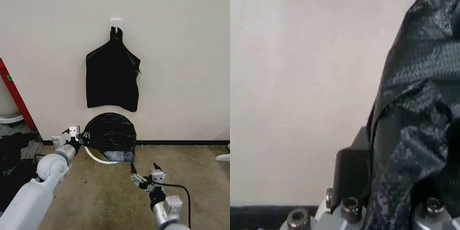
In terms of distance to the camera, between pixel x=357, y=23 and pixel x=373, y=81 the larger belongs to pixel x=373, y=81.
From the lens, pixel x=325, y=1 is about 286 millimetres away.
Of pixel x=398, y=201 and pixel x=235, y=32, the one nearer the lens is pixel x=398, y=201.
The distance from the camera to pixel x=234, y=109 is 330 millimetres.
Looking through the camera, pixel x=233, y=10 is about 271 millimetres away.
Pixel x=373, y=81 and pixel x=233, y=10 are 181 millimetres apart.
